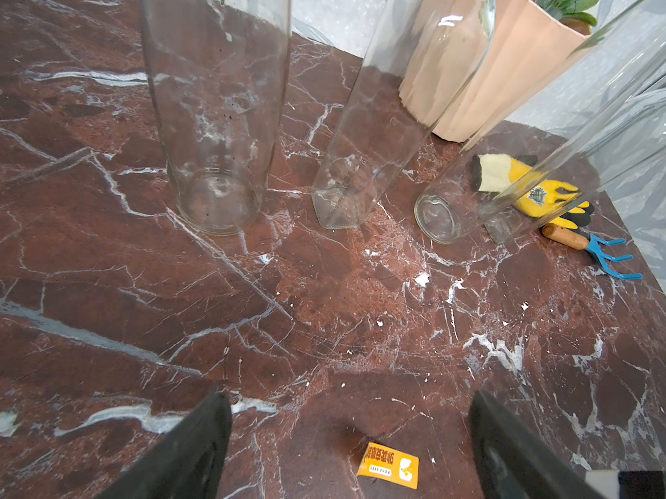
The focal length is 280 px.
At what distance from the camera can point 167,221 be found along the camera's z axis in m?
0.246

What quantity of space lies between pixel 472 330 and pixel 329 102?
329 millimetres

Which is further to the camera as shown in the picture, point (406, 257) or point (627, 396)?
point (627, 396)

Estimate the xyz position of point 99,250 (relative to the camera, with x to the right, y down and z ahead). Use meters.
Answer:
(-0.174, 0.001, 0.220)

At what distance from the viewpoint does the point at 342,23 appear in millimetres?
446

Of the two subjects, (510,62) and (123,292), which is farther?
(510,62)

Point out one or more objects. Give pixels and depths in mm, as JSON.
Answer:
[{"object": "orange label", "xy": [388, 465], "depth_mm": 221}]

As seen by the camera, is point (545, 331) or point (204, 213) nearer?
point (204, 213)

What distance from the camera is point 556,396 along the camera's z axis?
30.8 centimetres

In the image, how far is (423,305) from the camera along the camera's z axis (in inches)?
11.73

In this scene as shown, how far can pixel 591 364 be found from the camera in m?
0.350

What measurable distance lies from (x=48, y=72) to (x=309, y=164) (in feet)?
0.803

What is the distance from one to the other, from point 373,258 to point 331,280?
0.056 metres

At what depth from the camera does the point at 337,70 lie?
1.398 ft

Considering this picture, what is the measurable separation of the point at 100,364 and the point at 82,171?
148 millimetres

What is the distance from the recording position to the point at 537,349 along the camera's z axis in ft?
1.079

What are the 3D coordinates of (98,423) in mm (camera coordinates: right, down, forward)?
(-143, 100, 180)

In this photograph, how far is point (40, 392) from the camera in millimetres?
178
